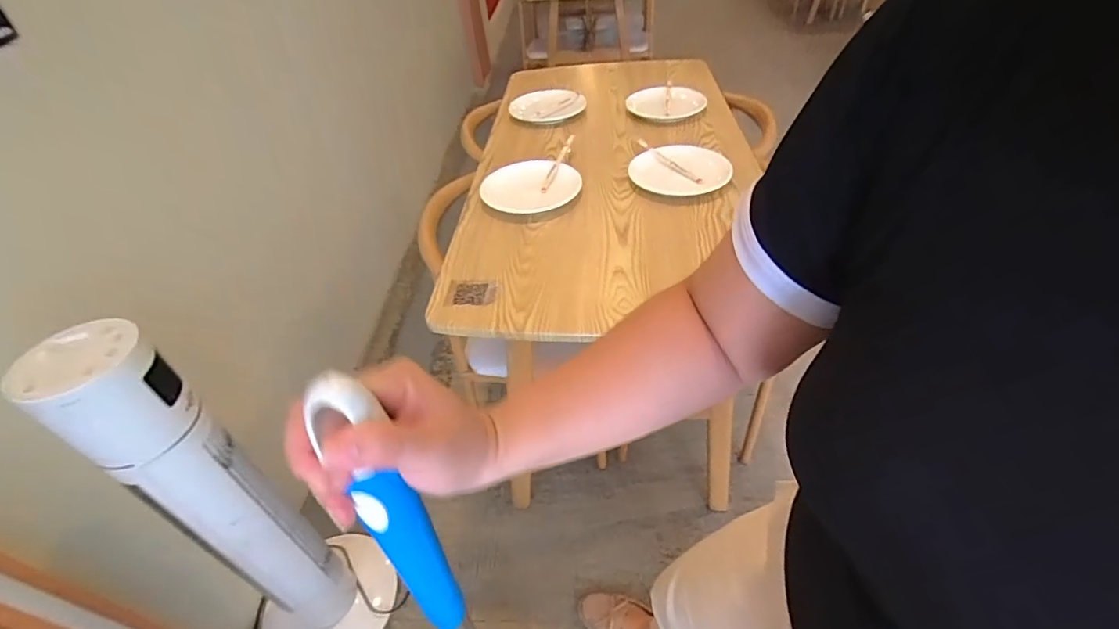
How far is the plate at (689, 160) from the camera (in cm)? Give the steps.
Edges: (627, 170), (733, 170)
Real size: about 20.7 cm
Apparent size = 733 - 627 = 106 px
Focal length: about 490 px
Distance = focal length * real size / apparent size = 490 * 20.7 / 106 = 95.7 cm
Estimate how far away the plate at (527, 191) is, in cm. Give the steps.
Edges: (479, 187), (582, 187)
Real size: about 20.0 cm
Apparent size = 582 - 479 = 103 px
Distance = focal length * real size / apparent size = 490 * 20.0 / 103 = 95.1 cm
